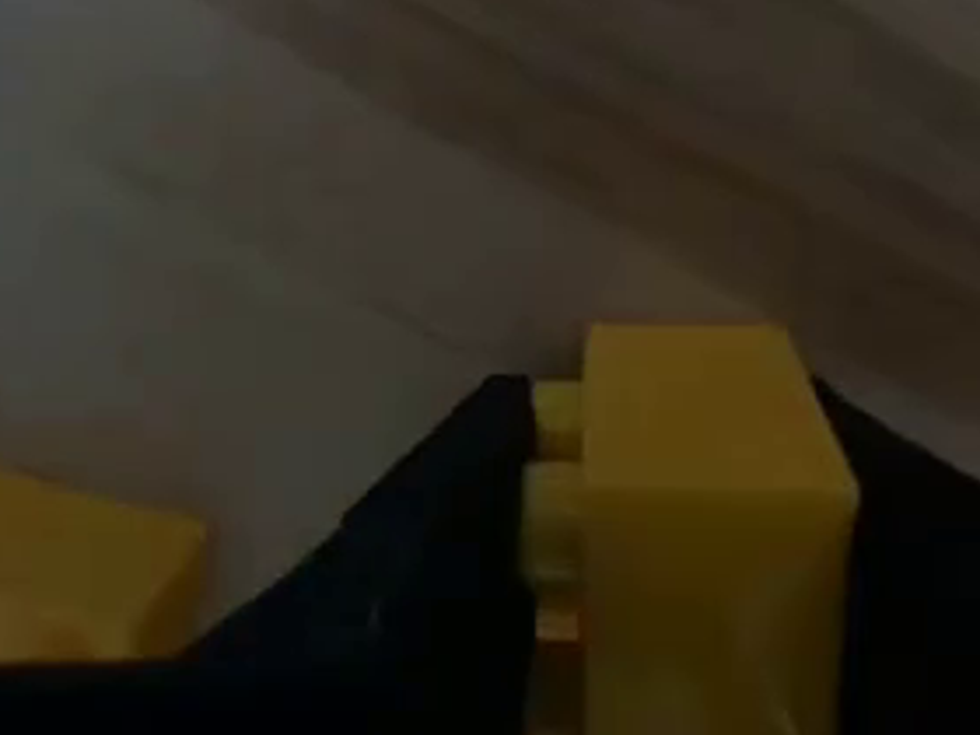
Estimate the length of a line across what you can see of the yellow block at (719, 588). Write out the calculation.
True span ~ 1.8 cm
Edges: (582, 588), (845, 588)
Span in pixels = 845 - 582 = 263 px
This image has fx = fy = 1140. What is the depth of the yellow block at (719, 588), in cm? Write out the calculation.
Distance from the camera = focal length * true span / span in pixels = 1140 * 1.8 / 263 = 7.8 cm
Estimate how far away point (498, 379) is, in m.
0.106
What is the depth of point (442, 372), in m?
0.110
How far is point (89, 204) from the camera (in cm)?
10.9
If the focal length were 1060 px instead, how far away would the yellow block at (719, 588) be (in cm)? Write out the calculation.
Distance from the camera = focal length * true span / span in pixels = 1060 * 1.8 / 263 = 7.3 cm
